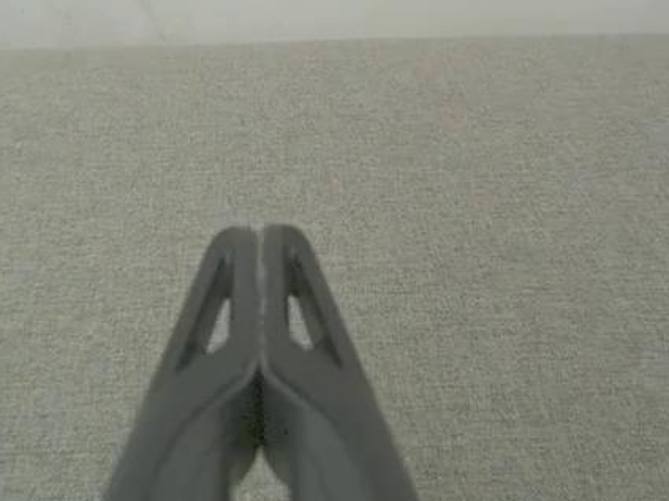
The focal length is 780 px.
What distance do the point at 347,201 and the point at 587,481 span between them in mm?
140

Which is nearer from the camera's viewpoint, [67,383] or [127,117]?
[67,383]

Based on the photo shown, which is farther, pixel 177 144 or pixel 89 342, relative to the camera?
pixel 177 144

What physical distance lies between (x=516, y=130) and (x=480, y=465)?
179mm

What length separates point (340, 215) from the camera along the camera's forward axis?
308 millimetres

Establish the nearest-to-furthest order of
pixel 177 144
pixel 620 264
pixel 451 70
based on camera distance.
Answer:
pixel 620 264 < pixel 177 144 < pixel 451 70

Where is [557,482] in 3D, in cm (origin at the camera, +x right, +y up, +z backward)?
(6.1, -6.4, -22.3)

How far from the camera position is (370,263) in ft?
0.94

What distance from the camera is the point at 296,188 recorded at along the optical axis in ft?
1.05

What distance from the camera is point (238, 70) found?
41.1 centimetres

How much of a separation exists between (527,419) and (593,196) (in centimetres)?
11.7

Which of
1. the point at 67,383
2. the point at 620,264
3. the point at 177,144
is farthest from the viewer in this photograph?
the point at 177,144

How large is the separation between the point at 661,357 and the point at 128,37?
1.604 ft

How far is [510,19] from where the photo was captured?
1.955ft

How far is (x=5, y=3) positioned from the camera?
0.58 metres

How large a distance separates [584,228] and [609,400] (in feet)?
0.26

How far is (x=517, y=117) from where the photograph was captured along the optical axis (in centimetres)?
36.5

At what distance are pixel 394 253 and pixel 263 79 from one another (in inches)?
6.09

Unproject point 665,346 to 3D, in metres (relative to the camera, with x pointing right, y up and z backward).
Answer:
(0.107, -0.031, -0.259)

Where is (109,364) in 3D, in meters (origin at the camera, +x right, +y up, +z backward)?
(-0.073, -0.037, -0.250)

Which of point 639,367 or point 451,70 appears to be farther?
point 451,70

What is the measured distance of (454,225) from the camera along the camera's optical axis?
0.30 metres

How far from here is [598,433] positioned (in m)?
0.23
